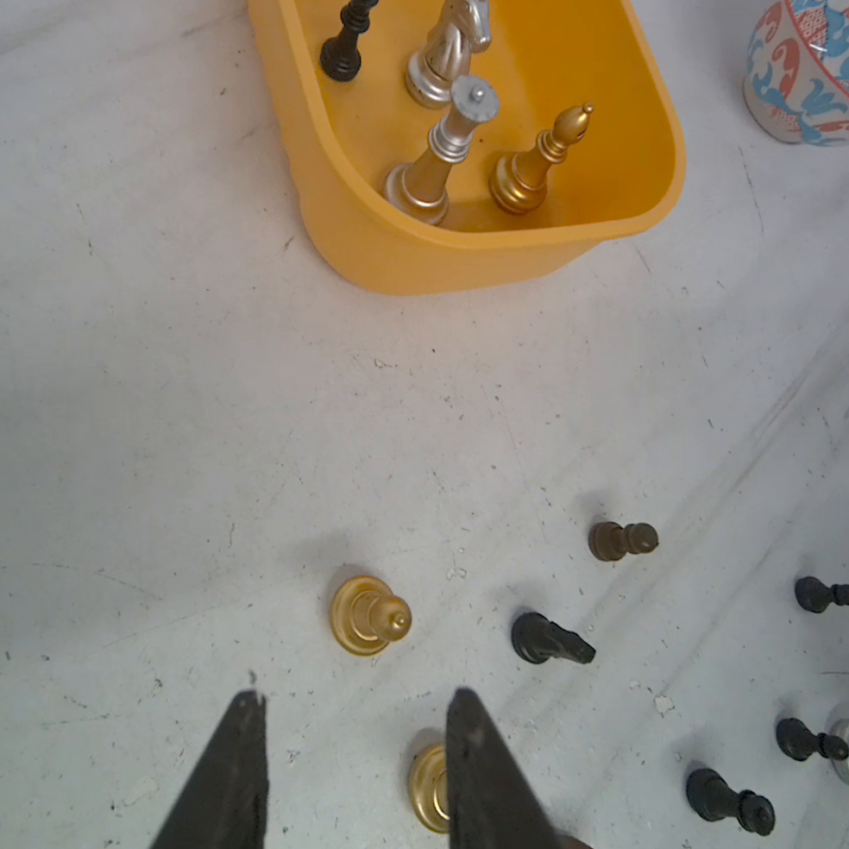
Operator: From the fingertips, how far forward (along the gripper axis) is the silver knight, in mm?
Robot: around 238 mm
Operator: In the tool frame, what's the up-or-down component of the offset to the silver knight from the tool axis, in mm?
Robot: up: 101 mm
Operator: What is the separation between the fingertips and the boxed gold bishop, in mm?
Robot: around 240 mm
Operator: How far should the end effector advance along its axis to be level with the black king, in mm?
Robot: around 229 mm
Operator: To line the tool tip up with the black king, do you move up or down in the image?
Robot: up
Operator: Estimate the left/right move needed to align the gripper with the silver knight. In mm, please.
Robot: right: 48 mm
